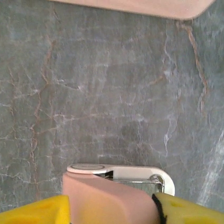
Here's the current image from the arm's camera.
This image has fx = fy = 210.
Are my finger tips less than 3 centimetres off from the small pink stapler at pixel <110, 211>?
Yep.

